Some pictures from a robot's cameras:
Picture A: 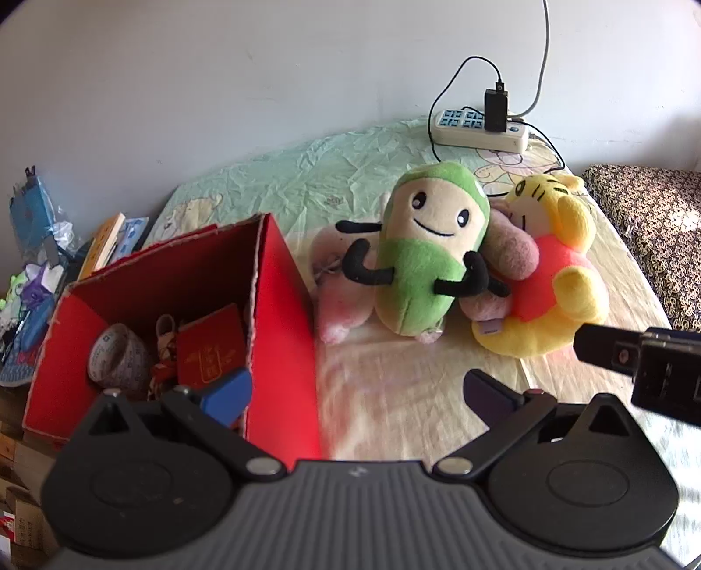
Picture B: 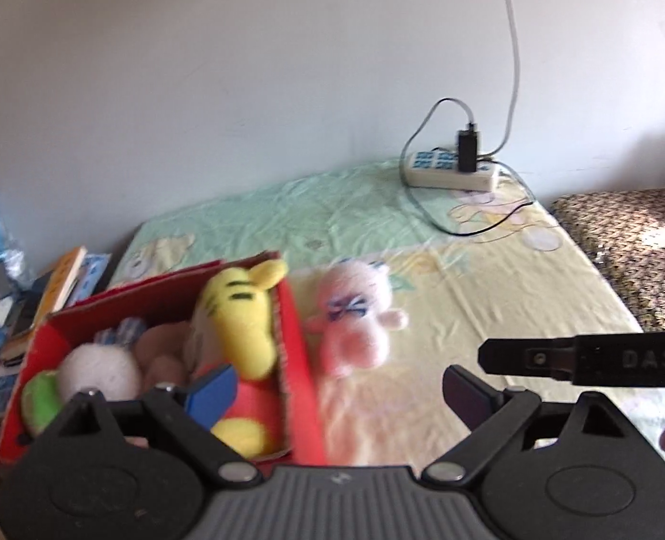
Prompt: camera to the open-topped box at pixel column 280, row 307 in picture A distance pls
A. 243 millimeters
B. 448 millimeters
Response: A.

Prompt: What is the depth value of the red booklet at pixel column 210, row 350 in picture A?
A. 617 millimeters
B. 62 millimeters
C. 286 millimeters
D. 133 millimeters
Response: C.

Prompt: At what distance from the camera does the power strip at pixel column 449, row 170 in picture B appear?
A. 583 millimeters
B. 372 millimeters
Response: A.

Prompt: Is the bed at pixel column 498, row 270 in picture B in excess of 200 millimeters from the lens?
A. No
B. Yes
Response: B.

